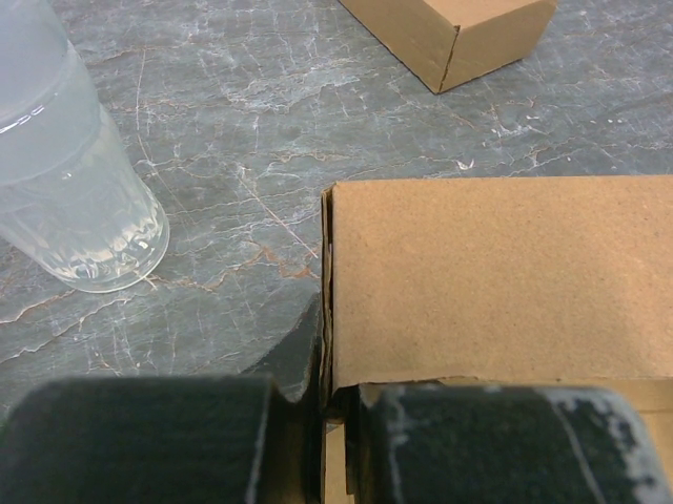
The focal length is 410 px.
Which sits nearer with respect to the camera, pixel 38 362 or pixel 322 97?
pixel 38 362

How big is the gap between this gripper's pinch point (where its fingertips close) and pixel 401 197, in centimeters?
6.6

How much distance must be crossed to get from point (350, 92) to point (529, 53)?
155 mm

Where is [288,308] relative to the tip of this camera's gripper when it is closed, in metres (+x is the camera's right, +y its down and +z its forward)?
(-0.027, 0.010, 0.071)

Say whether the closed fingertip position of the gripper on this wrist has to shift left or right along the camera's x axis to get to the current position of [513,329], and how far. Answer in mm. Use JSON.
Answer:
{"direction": "right", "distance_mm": 34}

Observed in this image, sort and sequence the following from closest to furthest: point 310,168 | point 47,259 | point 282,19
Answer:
point 47,259 → point 310,168 → point 282,19

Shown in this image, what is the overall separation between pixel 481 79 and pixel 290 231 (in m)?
0.194

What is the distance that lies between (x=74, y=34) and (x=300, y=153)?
21.6 centimetres

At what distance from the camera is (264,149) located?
0.889ft

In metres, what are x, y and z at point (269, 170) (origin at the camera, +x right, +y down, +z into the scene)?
(-0.047, -0.053, 0.263)

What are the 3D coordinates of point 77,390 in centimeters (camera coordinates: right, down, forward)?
(-2.2, 1.1, 3.3)

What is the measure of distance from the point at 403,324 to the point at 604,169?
0.267 metres

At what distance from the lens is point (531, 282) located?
8.2cm

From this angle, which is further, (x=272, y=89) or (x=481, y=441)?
(x=272, y=89)

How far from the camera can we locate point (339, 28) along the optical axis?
33.4 centimetres

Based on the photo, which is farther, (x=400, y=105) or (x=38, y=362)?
(x=400, y=105)

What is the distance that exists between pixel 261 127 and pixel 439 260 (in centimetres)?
22.6

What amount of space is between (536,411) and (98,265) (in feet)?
0.690

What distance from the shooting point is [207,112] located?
11.20 inches

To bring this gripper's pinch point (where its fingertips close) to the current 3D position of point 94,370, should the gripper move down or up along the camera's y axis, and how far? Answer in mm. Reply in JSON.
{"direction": "down", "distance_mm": 38}

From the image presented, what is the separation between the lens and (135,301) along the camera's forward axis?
0.218 meters

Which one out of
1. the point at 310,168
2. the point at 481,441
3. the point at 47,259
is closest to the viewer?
the point at 481,441

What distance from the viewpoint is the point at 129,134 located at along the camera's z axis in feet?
0.895

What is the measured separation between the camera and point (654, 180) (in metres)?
0.097

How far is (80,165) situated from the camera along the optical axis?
0.152m

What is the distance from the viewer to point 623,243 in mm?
87

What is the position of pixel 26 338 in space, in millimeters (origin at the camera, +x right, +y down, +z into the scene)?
(-160, 44, 207)
